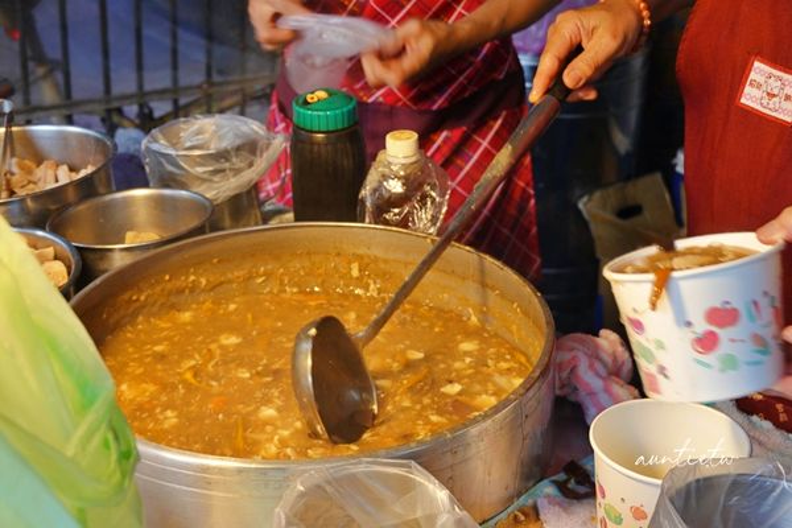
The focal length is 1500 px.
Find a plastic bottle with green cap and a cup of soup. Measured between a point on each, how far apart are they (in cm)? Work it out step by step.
Plastic bottle with green cap: pixel (326, 156), depth: about 165.9 cm
Cup of soup: pixel (702, 316), depth: about 122.9 cm
Gap across the image: about 36.5 cm
Depth gap = 165.9 - 122.9 = 43.0 cm
Total distance = sqrt(gap across the image^2 + depth gap^2) = sqrt(36.5^2 + 43.0^2) = 56.4 cm
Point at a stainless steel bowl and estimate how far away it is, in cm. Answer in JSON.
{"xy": [126, 217], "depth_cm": 174.3}
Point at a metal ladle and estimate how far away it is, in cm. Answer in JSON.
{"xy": [339, 351], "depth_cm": 147.0}
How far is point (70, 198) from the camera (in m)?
1.739
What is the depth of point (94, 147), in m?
1.906
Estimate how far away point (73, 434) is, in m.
1.049
